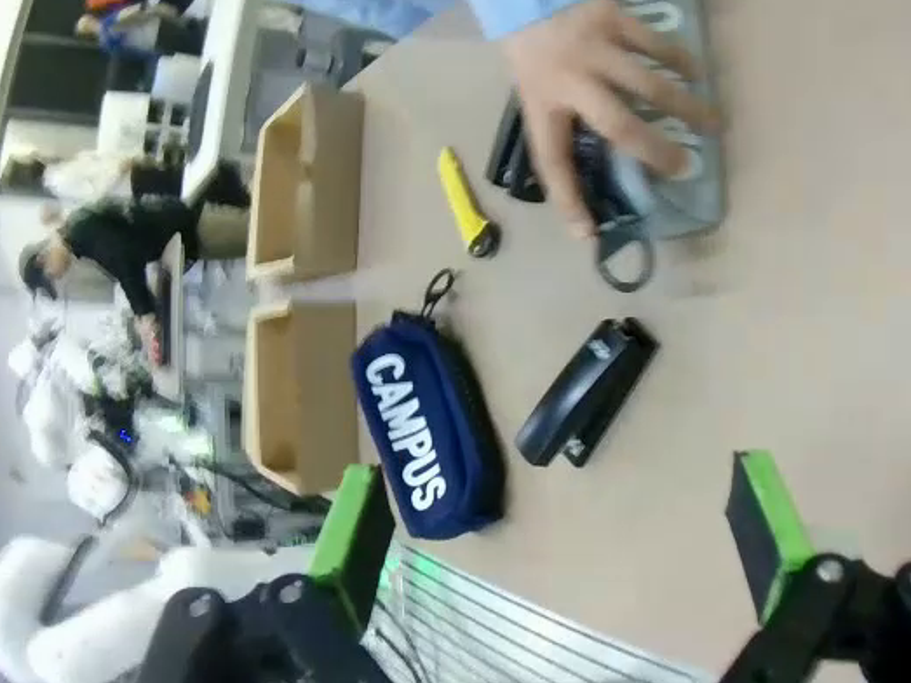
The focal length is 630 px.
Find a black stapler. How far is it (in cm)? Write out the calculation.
Pixel: (568, 422)
Endpoints: (541, 463), (636, 321)
Size in pixels = √((636 − 541)² + (463 − 321)²) = 171 px
True size ≈ 11.8 cm
Depth = focal length × true size / size in pixels = 630 × 11.8 / 171 = 43.5 cm
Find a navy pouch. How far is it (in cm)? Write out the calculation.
Pixel: (422, 401)
Endpoints: (369, 425), (481, 395)
Size in pixels = √((481 − 369)² + (425 − 395)²) = 116 px
True size ≈ 10.8 cm
Depth = focal length × true size / size in pixels = 630 × 10.8 / 116 = 58.7 cm
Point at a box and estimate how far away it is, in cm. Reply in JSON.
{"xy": [309, 148], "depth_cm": 74.8}
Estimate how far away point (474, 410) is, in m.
0.55
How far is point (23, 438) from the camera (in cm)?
433.2
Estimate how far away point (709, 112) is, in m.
0.35
